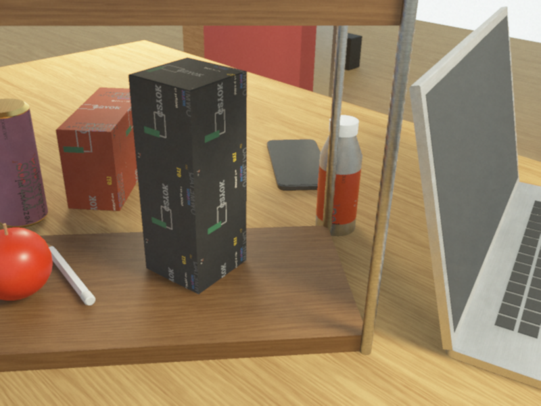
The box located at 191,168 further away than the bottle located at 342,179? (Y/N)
N

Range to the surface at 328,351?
49.6cm

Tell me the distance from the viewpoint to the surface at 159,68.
49.2cm

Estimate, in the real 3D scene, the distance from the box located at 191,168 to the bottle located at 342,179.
20.6cm

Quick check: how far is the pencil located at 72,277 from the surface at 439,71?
36.0cm

